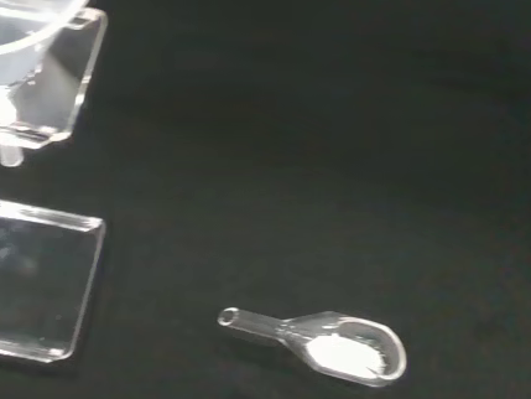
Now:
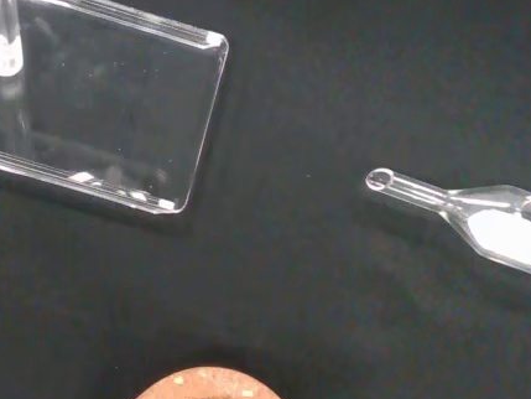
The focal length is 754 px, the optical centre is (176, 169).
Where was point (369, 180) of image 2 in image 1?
[221, 318]
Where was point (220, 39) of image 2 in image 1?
[99, 222]
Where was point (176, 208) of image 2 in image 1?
[63, 355]
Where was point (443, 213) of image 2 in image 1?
[282, 340]
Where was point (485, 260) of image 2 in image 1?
[323, 376]
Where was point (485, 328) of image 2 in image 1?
out of view
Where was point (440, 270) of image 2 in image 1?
[288, 387]
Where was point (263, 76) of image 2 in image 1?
[135, 245]
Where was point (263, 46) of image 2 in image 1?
[134, 223]
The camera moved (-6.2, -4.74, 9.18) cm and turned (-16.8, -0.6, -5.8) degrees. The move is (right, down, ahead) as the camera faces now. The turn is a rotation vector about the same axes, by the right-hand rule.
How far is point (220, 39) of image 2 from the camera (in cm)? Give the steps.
Match in image 1: (99, 222)
Lens distortion: small
Corrected for the turn = (99, 222) rotated by (16.8, 0.6, 5.8) degrees = (112, -10)
Parallax in x = 112 − 220 = -108 px
Pixels from centre = 112 − 176 = -64 px
Depth = (focal length × move right − pixels from centre × move ahead) / parallax = (754 × (-6.2) − (-64) × 9.18) / (-108) = (-4674.8 − (-587.52)) / (-108) = -4087.28 / (-108) = 37.8 cm
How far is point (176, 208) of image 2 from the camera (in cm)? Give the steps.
Match in image 1: (63, 355)
Lens distortion: small
Corrected for the turn = (63, 355) rotated by (16.8, 0.6, 5.8) degrees = (67, 119)
Parallax in x = 67 − 176 = -109 px
Pixels from centre = 67 − 176 = -109 px
Depth = (focal length × move right − pixels from centre × move ahead) / parallax = (754 × (-6.2) − (-109) × 9.18) / (-109) = (-4674.8 − (-1000.62)) / (-109) = -3674.18 / (-109) = 33.7 cm
